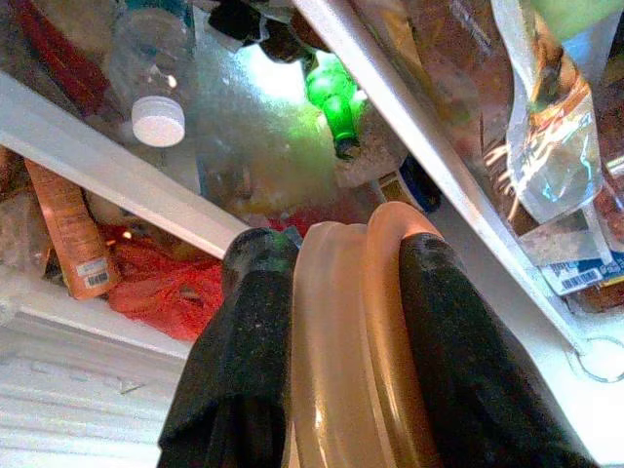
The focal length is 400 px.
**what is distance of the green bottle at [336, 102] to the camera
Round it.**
roughly 20 inches

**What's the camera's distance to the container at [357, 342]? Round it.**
roughly 3 inches

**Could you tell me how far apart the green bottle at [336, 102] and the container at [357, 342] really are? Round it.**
roughly 18 inches

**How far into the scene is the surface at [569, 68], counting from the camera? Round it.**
roughly 5 inches

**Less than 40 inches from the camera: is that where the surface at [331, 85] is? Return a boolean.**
true

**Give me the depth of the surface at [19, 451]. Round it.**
roughly 20 inches

